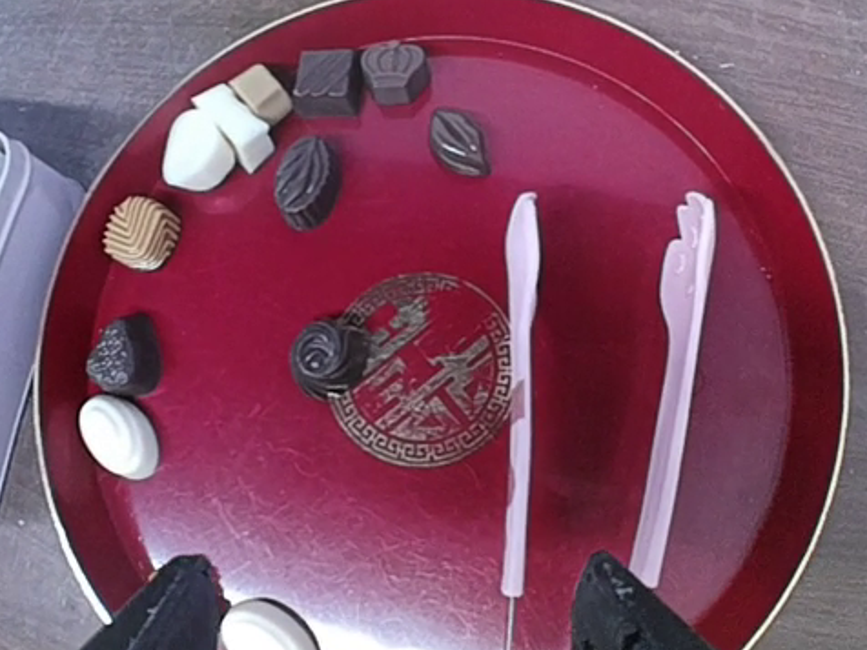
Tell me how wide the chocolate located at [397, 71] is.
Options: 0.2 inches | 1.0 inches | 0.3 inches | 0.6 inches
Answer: 1.0 inches
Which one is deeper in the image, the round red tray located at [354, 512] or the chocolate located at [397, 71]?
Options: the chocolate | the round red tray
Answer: the chocolate
